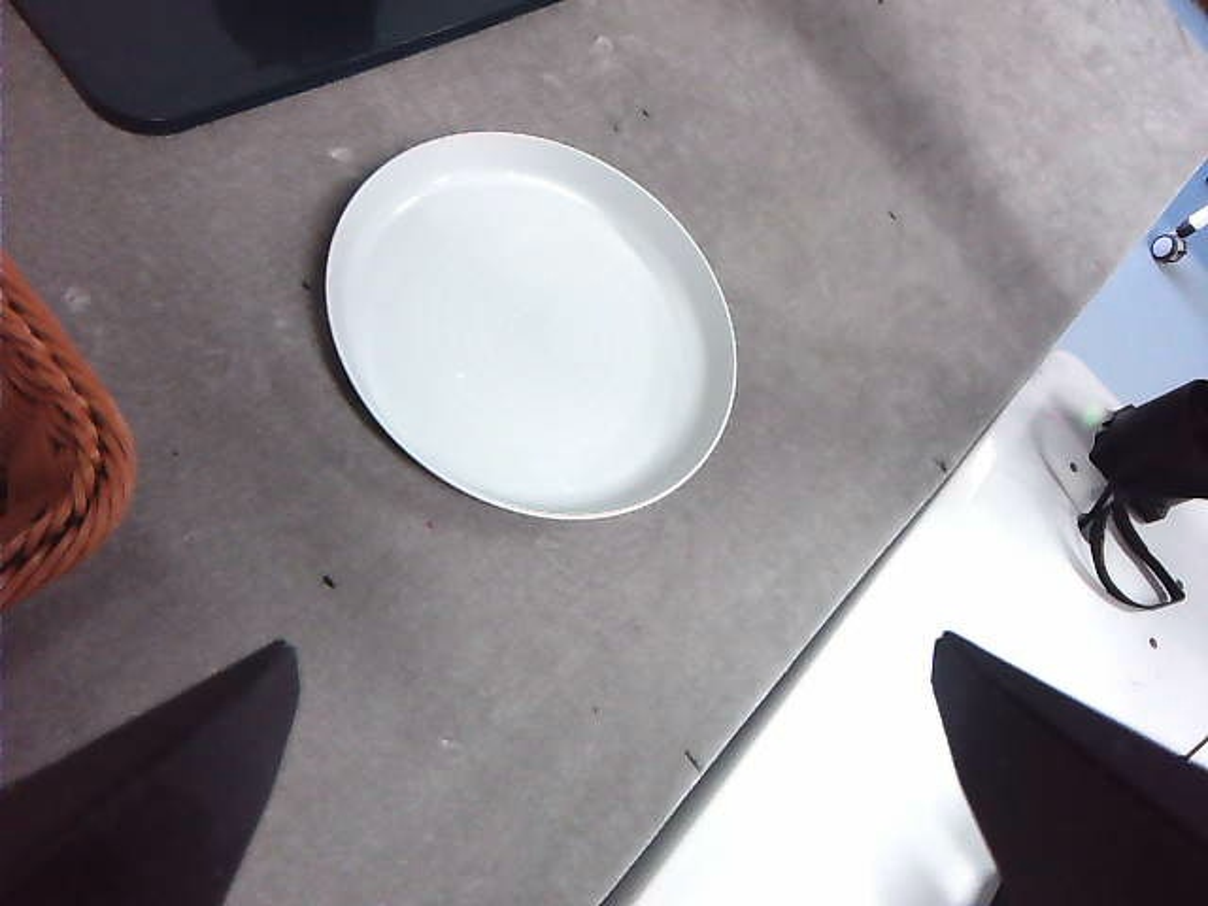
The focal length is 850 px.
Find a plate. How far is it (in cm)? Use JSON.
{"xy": [531, 321], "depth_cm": 38.6}
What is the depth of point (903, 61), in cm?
58.8
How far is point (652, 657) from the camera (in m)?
0.358
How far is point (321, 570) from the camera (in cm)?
31.5
